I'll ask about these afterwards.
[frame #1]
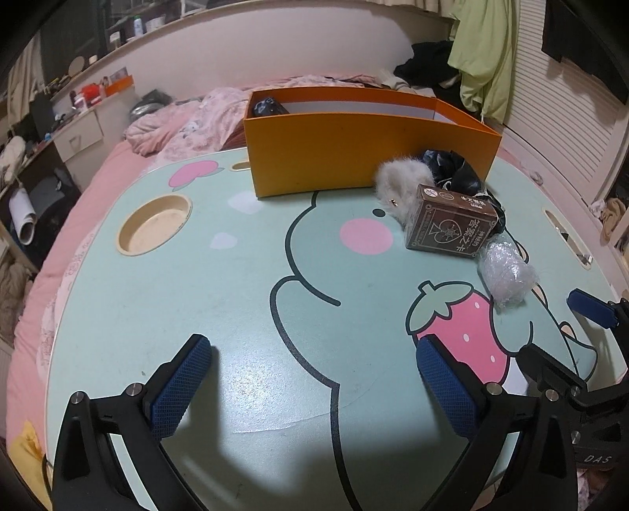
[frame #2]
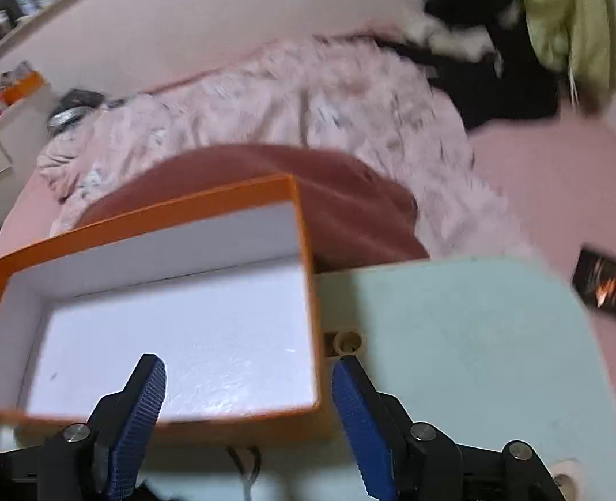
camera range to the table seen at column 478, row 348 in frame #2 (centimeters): 18.6
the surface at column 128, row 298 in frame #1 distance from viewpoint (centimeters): 12.7
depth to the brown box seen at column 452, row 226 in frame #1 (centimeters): 13.4
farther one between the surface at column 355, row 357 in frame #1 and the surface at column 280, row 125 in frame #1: surface at column 280, row 125 in frame #1
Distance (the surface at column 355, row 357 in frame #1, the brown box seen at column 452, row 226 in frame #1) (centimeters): 9.8
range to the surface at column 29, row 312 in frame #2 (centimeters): 23.7
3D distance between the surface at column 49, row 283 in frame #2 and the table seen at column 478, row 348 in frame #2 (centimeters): 33.1
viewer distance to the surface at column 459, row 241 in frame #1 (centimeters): 14.1
